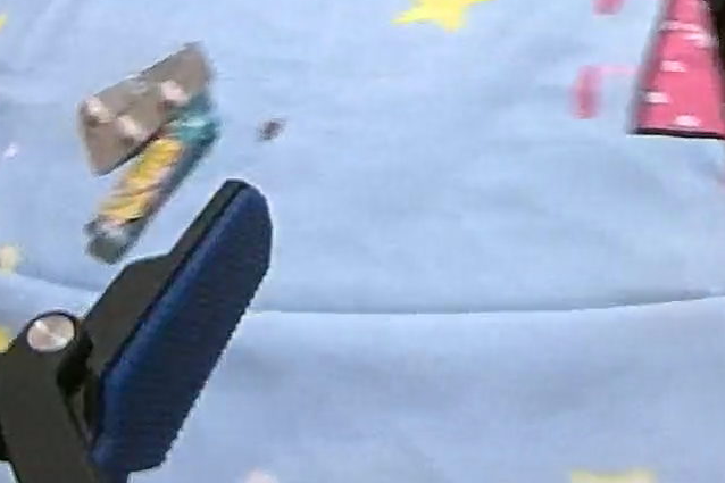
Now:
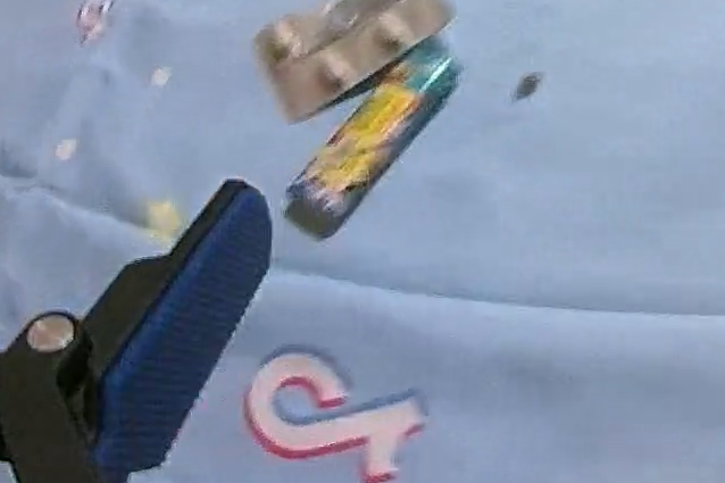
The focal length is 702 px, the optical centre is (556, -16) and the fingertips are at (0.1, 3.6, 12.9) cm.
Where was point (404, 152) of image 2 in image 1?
[175, 191]
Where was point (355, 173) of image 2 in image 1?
[132, 210]
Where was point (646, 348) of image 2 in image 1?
[343, 342]
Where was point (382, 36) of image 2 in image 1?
[162, 100]
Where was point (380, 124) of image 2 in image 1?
[153, 170]
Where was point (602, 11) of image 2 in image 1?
[343, 60]
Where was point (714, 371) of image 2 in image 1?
[402, 363]
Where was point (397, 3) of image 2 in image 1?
[176, 73]
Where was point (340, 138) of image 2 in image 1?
[125, 183]
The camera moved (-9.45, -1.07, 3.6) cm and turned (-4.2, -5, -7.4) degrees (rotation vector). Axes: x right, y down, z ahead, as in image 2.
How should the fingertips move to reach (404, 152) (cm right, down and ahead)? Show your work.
Match in image 1: (175, 191)
Lens distortion: too large to triangulate
Estimated depth ~ 24.1 cm
Right of the camera ~ -5.4 cm
Down from the camera ~ 6.0 cm
From the fingertips = (right, down, depth) - fingertips = (-5.4, 6.0, 24.1) - (0.1, 3.6, 12.9) = (-5.5, 2.4, 11.2) cm
If I closed now, would that point be between the fingertips? no
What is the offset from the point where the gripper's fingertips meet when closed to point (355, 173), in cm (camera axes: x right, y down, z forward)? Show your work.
Match in image 1: (132, 210)
Lens distortion: too large to triangulate
Estimated depth ~ 22.3 cm
Right of the camera ~ -6.8 cm
Down from the camera ~ 6.3 cm
From the fingertips = (right, down, depth) - fingertips = (-6.8, 6.3, 22.3) - (0.1, 3.6, 12.9) = (-6.9, 2.7, 9.4) cm
If I closed now, would that point be between the fingertips? no
